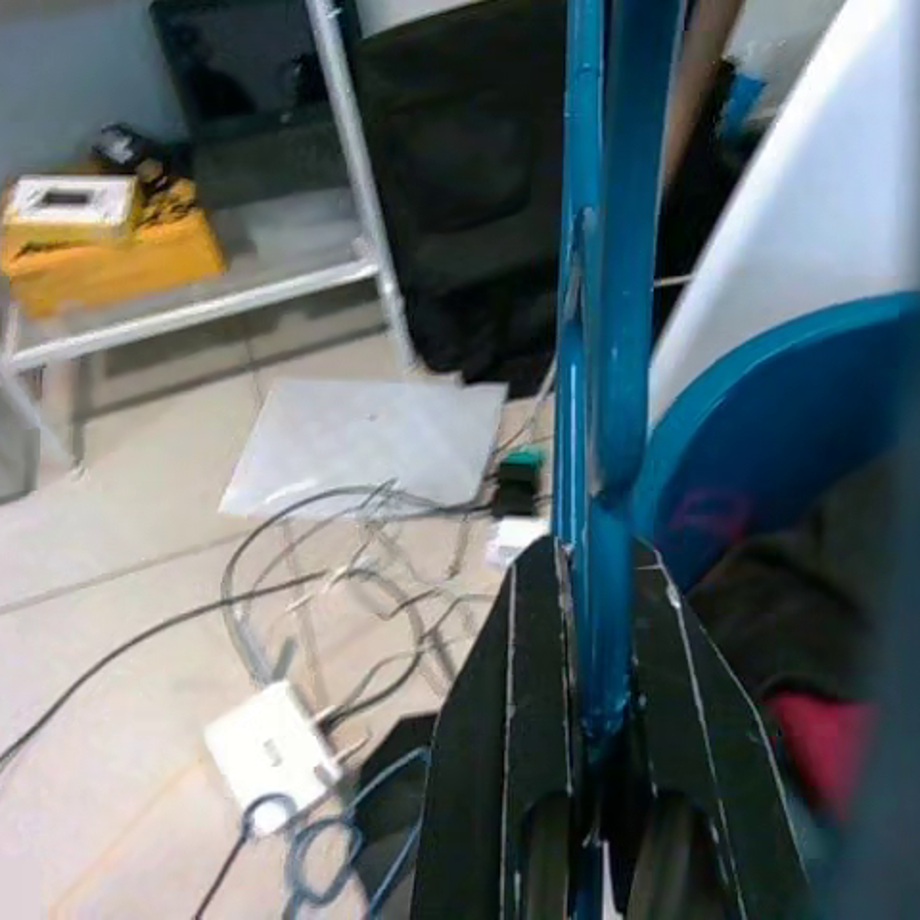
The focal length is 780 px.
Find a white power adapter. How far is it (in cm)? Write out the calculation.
Location: (269, 748)
Endpoints: (238, 705), (305, 810)
Size in the image = sqrt((305 - 238)^2 + (810 - 705)^2) = 125 px
Real size: about 13.9 cm
Depth = focal length * real size / size in the image = 780 * 13.9 / 125 = 86.7 cm
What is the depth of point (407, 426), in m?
1.117
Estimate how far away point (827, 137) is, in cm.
35.2
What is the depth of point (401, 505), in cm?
103.7
